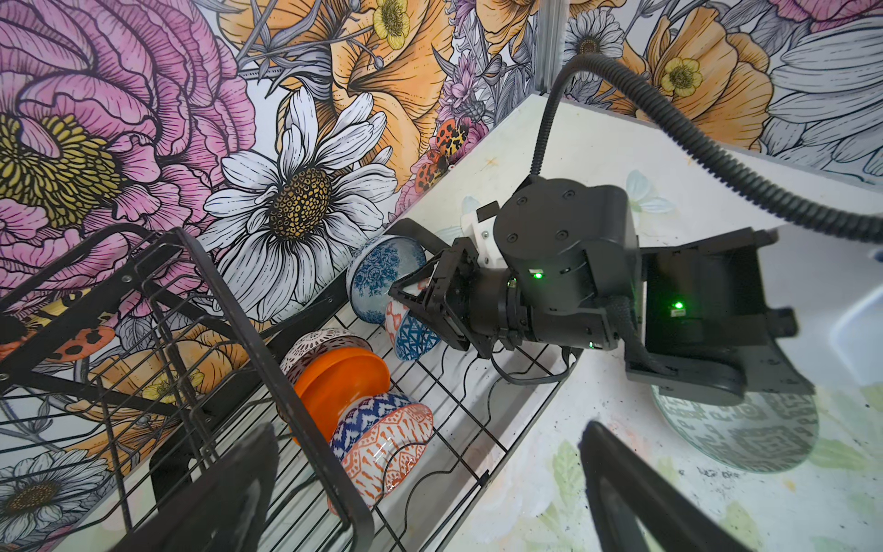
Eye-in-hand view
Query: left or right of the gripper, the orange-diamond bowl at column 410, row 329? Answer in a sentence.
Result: The orange-diamond bowl at column 410, row 329 is positioned to the gripper's left.
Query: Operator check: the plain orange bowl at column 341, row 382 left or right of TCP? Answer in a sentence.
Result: Compared with the jaws, the plain orange bowl at column 341, row 382 is off to the left.
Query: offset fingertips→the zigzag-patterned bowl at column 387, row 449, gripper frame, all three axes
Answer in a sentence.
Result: The fingertips will meet the zigzag-patterned bowl at column 387, row 449 after a gripper-frame move of 3.8 cm left, 18.2 cm down and 12.4 cm forward.
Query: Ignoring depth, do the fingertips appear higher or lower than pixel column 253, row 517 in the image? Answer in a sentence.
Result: In the image, the fingertips appear higher than pixel column 253, row 517.
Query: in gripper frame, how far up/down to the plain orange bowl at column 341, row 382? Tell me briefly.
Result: Move the gripper 16.6 cm down.
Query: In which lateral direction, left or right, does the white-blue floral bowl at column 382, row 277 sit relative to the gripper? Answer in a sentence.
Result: The side of the gripper that the white-blue floral bowl at column 382, row 277 is on is the left.
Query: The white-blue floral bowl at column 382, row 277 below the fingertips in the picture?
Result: No.
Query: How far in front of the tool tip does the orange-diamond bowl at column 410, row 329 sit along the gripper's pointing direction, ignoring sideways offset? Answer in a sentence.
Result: Ignoring sideways offset, the orange-diamond bowl at column 410, row 329 is ahead of the fingertips along the gripper's axis by 23.0 cm.
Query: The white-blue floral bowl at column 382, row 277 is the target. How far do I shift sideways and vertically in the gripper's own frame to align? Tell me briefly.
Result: Move 6.4 cm left and 12.7 cm down.
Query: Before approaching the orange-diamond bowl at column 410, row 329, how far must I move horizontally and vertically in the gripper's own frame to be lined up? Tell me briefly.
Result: The gripper should go 1.9 cm left and 13.6 cm down.
